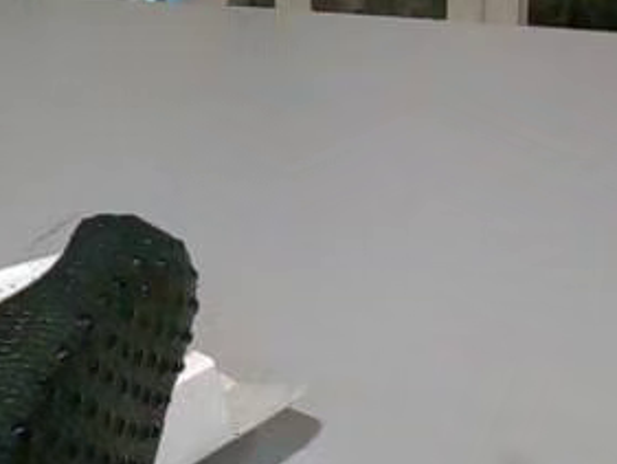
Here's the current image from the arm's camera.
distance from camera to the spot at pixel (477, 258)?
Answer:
35.9 cm
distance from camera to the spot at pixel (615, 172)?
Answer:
43.2 cm
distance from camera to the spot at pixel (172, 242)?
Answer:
10.2 cm
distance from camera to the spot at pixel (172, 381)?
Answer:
10.0 cm
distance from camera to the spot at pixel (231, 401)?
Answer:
25.5 cm
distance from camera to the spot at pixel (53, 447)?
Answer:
7.3 cm
